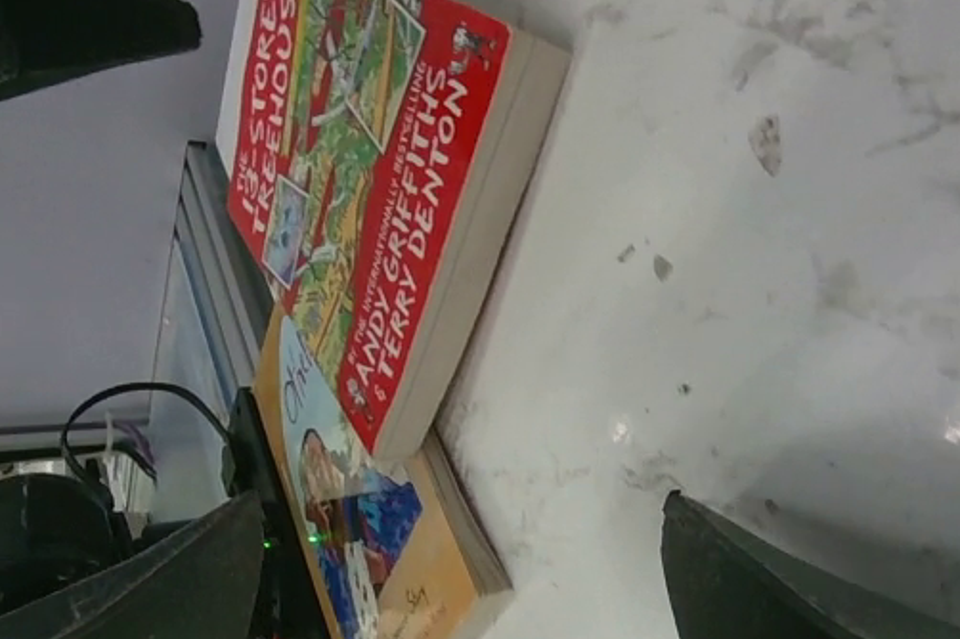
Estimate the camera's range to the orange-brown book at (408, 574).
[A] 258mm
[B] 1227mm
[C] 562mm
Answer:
A
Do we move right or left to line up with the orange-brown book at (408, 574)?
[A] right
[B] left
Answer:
B
